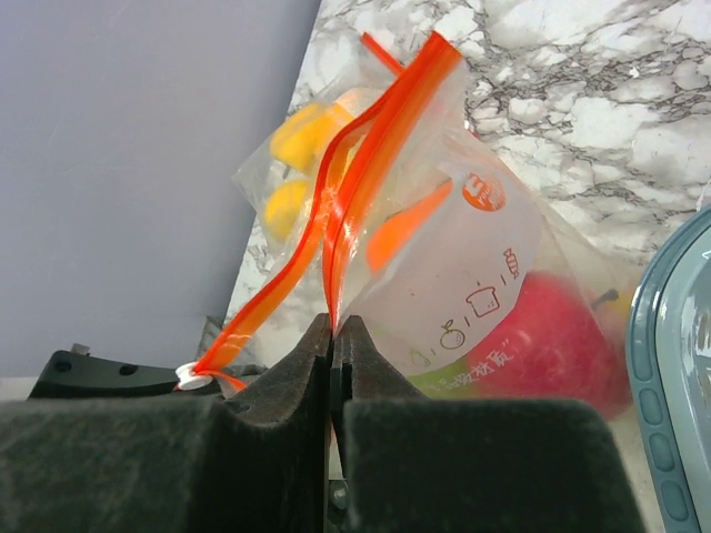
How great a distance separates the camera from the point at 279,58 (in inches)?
25.80

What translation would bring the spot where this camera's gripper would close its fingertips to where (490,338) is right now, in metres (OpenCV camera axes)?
(0.063, 0.011, 0.036)

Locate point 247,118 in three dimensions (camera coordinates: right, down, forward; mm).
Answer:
(-165, -225, 653)

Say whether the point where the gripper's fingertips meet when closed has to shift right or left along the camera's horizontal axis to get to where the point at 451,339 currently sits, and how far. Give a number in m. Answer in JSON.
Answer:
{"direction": "right", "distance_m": 0.043}

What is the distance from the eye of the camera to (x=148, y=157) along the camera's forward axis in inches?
22.98

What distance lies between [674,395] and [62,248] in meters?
0.637

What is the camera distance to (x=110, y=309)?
61.5 centimetres

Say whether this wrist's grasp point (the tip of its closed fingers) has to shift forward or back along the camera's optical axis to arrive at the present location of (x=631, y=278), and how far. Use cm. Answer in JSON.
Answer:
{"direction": "forward", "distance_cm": 16.1}

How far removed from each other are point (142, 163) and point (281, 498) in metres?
0.620

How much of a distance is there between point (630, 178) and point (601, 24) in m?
0.135

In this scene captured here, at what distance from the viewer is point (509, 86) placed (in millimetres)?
402

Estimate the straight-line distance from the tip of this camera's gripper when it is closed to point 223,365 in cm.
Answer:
9.2

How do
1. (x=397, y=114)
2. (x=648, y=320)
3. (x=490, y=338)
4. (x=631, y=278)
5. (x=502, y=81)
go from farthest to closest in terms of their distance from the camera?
(x=502, y=81) > (x=631, y=278) > (x=490, y=338) > (x=648, y=320) > (x=397, y=114)

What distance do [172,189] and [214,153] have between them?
80mm

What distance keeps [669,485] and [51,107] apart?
637 mm

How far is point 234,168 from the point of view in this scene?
26.21 inches

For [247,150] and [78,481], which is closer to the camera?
[78,481]

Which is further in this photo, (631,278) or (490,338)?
(631,278)

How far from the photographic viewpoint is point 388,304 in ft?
0.491

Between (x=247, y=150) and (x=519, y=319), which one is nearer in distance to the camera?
(x=519, y=319)

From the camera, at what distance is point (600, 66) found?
0.347 m

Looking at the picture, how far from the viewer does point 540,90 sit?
1.248 ft

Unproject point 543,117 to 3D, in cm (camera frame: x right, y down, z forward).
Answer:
(16.0, -13.0, 37.4)

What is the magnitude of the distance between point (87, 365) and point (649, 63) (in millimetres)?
428

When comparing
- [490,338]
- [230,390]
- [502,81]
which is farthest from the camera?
[502,81]

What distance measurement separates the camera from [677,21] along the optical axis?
1.033ft

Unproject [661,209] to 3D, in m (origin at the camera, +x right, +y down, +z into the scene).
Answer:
(0.214, -0.042, 0.304)
